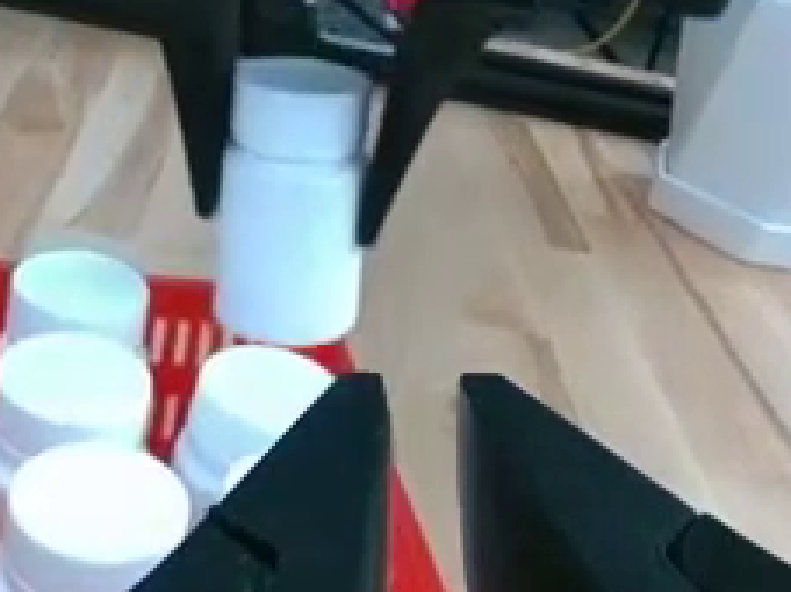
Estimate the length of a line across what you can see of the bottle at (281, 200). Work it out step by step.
True size: about 3.5 cm
Endpoints: (222, 197), (358, 204)
Size in the image = sqrt((358 - 222)^2 + (204 - 197)^2) = 136 px
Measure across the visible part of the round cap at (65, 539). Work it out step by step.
True size: about 3.6 cm
Endpoints: (20, 585), (149, 456)
Size in the image = sqrt((149 - 20)^2 + (585 - 456)^2) = 182 px
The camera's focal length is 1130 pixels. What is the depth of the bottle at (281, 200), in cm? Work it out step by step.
Distance from the camera = focal length * true size / size in the image = 1130 * 3.5 / 136 = 29.1 cm
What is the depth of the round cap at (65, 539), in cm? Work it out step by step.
Distance from the camera = focal length * true size / size in the image = 1130 * 3.6 / 182 = 22.4 cm
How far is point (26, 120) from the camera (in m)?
0.578
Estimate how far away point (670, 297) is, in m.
0.562
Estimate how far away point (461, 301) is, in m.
0.508
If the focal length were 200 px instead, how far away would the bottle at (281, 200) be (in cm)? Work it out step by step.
Distance from the camera = focal length * true size / size in the image = 200 * 3.5 / 136 = 5.1 cm
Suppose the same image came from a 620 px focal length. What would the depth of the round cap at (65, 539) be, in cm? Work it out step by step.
Distance from the camera = focal length * true size / size in the image = 620 * 3.6 / 182 = 12.3 cm
